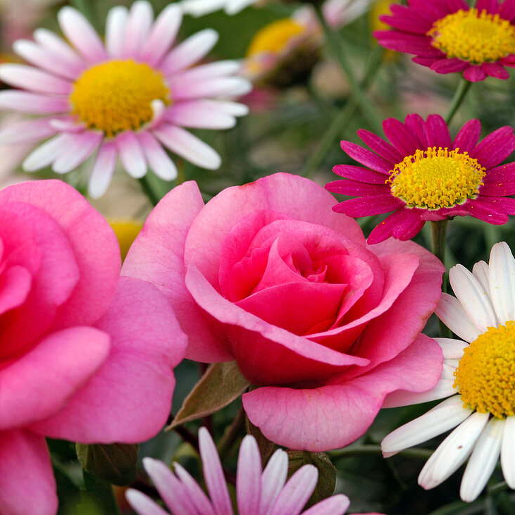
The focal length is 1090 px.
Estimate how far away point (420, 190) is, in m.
0.207
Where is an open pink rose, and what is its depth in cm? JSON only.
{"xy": [295, 303], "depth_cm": 19.2}
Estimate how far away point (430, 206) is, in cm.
20.7
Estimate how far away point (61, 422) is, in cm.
17.5
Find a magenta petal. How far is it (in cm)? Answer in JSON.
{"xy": [341, 401], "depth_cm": 18.6}
